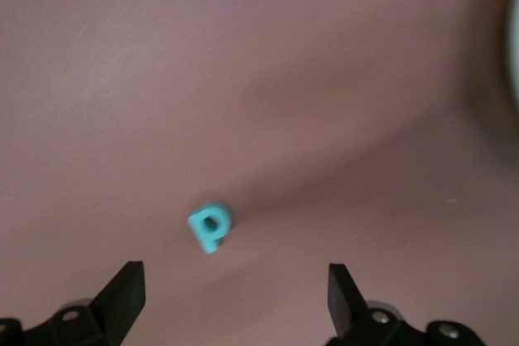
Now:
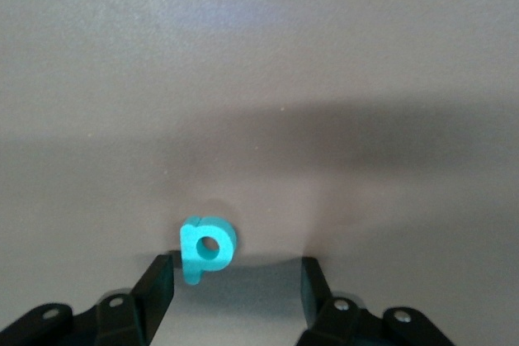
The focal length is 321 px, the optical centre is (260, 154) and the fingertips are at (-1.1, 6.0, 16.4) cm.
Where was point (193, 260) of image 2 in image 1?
[205, 235]
